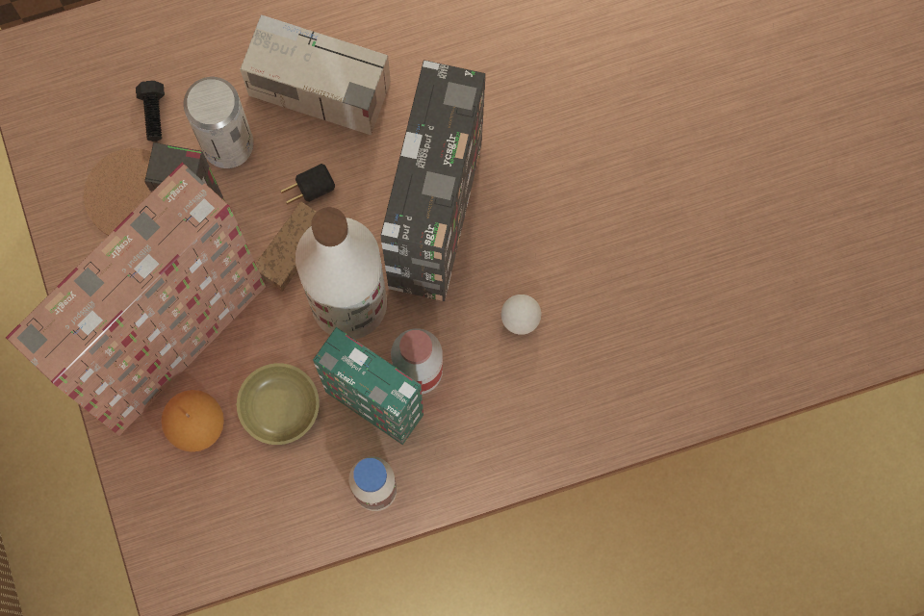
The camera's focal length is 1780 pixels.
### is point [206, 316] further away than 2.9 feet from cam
Yep

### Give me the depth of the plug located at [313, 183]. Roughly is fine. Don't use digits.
Six feet

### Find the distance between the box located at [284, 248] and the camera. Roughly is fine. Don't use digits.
Six feet

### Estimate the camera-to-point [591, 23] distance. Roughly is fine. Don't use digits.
Six feet

